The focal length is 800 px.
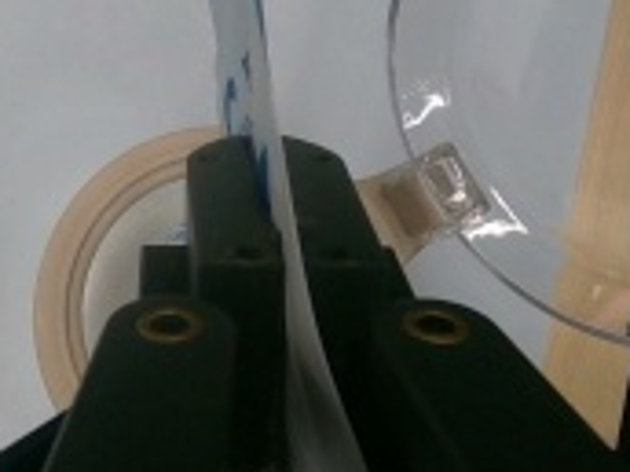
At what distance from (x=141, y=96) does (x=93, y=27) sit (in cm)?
2.9

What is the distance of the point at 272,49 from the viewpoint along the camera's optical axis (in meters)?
0.277

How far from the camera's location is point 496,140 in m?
0.297

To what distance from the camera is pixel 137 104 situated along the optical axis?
0.849 feet

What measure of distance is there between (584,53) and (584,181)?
4.8 centimetres

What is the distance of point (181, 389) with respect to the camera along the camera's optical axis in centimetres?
6.9

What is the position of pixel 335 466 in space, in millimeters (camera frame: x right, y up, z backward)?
(2, -23, -80)

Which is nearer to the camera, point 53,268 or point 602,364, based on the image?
point 53,268

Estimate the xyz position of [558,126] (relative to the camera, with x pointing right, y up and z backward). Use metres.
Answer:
(0.088, 0.041, -0.306)

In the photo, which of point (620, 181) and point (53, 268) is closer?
point (53, 268)

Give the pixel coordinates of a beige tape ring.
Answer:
[108, 239]

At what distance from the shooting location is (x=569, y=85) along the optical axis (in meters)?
0.309

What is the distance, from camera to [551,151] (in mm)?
304

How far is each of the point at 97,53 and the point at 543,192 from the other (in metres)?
0.166

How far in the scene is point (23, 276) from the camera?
0.241m

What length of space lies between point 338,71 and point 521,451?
9.05 inches

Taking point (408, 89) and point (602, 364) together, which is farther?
point (602, 364)

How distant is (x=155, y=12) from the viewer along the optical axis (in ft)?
0.870
